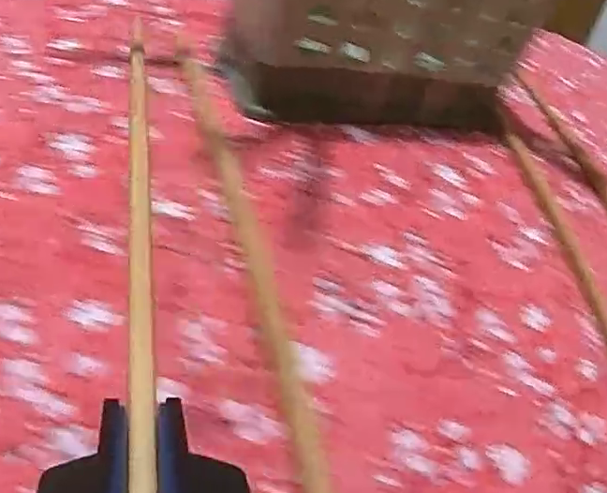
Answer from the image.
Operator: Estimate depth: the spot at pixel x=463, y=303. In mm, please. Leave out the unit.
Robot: 181
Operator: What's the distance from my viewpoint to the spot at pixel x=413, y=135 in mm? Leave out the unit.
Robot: 235
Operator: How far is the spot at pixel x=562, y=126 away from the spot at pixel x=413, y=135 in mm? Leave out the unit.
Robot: 121
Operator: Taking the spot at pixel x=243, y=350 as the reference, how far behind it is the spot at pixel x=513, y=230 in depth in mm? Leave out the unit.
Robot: 72
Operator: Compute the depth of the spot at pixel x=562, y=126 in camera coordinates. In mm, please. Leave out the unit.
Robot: 297
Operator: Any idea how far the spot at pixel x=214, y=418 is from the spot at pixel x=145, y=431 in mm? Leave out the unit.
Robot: 24
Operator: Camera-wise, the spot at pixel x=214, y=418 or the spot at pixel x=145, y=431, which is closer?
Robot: spot at pixel x=145, y=431
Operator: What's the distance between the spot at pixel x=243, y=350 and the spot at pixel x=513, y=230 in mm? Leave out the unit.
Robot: 126
